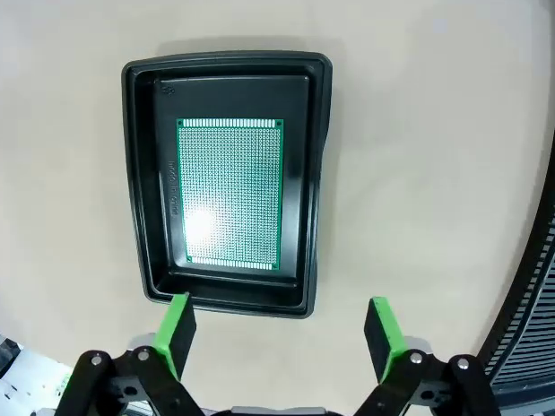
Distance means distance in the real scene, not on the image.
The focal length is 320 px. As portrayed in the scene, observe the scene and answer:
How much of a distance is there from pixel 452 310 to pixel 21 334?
0.592 metres

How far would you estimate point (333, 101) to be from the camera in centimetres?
21.2

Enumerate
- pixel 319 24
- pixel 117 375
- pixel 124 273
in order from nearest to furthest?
pixel 117 375, pixel 319 24, pixel 124 273

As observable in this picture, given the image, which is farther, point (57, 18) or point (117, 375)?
point (57, 18)

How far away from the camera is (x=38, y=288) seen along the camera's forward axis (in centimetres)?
31.4

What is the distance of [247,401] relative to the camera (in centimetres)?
32.9

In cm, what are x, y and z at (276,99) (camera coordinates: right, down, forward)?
(-0.1, -7.6, 21.4)

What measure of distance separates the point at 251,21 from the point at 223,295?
0.685 feet

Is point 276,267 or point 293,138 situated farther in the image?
point 276,267

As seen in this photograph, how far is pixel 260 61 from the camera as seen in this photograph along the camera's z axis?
0.596 ft

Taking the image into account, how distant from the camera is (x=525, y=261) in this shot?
22.6 cm

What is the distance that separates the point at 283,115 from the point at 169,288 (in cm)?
16.7

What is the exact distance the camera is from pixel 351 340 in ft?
0.918

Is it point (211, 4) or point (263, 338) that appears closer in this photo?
point (211, 4)

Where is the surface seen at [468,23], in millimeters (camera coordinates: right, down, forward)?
(140, -135, 177)

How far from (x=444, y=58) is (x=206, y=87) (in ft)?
0.566

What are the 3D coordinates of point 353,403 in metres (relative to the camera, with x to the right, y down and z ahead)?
(0.088, 0.223, 0.313)

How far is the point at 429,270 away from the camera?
0.247 metres

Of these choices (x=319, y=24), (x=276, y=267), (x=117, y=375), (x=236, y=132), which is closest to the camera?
(x=117, y=375)

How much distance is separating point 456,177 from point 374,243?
83mm

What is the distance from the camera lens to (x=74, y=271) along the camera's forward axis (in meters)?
0.293

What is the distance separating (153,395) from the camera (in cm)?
7.3

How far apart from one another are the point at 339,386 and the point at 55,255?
34.2 centimetres
